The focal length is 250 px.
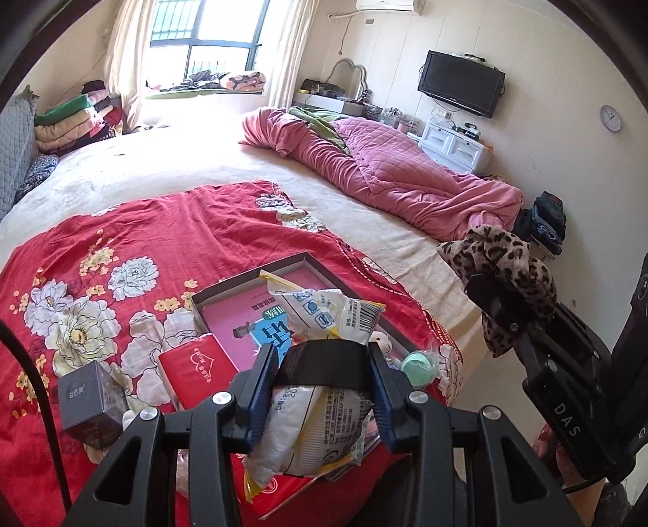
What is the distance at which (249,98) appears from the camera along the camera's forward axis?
8.183 ft

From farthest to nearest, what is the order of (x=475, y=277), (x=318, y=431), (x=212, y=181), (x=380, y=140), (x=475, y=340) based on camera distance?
1. (x=380, y=140)
2. (x=212, y=181)
3. (x=475, y=340)
4. (x=475, y=277)
5. (x=318, y=431)

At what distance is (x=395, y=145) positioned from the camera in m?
0.966

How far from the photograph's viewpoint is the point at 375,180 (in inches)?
30.53

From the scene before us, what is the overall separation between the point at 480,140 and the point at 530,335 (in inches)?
95.01

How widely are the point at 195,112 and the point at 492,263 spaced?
307.0 cm

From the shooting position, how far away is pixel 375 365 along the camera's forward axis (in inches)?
3.80

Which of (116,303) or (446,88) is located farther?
(446,88)

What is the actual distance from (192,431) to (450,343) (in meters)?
0.444

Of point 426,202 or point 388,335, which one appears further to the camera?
point 426,202

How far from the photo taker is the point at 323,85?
2793 millimetres

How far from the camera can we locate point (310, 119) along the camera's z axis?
1021 millimetres

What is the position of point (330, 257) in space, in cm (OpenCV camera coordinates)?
(1.3, -1.2, 51.3)

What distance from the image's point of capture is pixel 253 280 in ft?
1.337

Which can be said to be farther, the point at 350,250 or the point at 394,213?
the point at 394,213

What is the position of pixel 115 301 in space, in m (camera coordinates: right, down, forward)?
(-0.348, 0.056, 0.314)

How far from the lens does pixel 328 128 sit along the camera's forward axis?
1.060 meters

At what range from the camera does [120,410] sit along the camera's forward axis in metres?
0.185

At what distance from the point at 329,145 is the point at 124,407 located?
1.014 meters

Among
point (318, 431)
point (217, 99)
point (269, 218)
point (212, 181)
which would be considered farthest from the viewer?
point (217, 99)

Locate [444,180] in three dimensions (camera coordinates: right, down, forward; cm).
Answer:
(45.1, -32.0, 84.4)

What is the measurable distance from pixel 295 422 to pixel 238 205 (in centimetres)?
61.2

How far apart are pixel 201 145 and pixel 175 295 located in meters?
0.954
